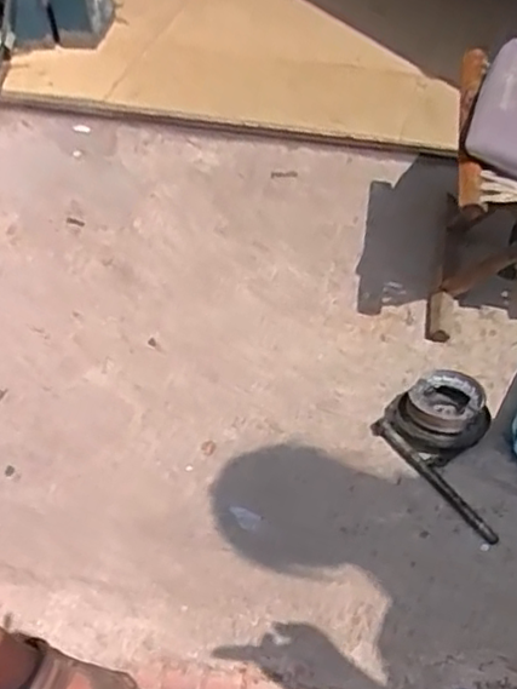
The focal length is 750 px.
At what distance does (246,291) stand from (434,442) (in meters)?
0.46

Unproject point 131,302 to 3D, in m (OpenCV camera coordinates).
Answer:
(-0.209, -0.063, 1.324)

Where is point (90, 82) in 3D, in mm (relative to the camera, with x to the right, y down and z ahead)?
(-340, -525, 1735)

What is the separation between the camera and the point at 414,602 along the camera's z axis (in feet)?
2.83

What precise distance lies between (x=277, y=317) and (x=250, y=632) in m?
0.54

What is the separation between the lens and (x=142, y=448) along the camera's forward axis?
1.08 meters

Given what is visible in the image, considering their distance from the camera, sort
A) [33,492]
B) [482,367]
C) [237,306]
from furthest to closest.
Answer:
[237,306] → [482,367] → [33,492]

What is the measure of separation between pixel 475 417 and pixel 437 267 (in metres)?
0.31

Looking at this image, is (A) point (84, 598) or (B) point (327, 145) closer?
(A) point (84, 598)

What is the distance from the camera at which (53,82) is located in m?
1.70

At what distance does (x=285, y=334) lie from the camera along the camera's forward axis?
1228 mm

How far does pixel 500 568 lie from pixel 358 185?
764mm

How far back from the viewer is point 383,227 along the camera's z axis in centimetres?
132.3

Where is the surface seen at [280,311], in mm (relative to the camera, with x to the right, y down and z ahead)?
(38, -48, 1263)

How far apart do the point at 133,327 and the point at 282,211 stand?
13.79 inches

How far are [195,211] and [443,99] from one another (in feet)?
1.92

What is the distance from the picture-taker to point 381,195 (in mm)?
1385

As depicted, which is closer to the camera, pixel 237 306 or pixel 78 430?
pixel 78 430

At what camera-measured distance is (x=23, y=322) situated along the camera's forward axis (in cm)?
126.1

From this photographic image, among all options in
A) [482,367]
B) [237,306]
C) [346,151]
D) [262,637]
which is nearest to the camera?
[262,637]

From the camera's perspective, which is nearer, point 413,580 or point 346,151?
point 413,580

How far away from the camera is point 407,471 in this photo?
3.301 feet

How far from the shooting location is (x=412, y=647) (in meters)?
0.83
